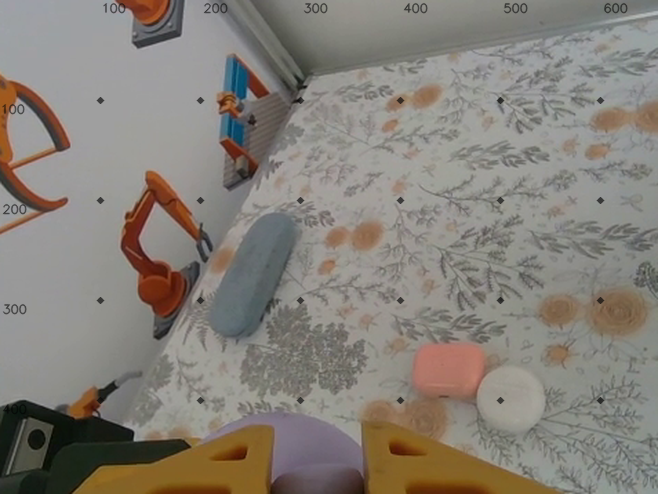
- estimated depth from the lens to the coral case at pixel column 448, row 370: 17.2 in
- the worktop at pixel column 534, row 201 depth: 20.0 in
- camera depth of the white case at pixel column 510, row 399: 15.8 in
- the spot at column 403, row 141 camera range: 25.6 in
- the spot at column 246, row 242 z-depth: 25.6 in
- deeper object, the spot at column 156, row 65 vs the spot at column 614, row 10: the spot at column 156, row 65
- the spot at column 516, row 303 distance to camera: 18.1 in
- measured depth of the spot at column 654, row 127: 19.0 in
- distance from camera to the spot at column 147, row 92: 28.4 in
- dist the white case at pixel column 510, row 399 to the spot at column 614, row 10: 18.3 in
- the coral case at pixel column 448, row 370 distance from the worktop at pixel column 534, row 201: 7.2 in
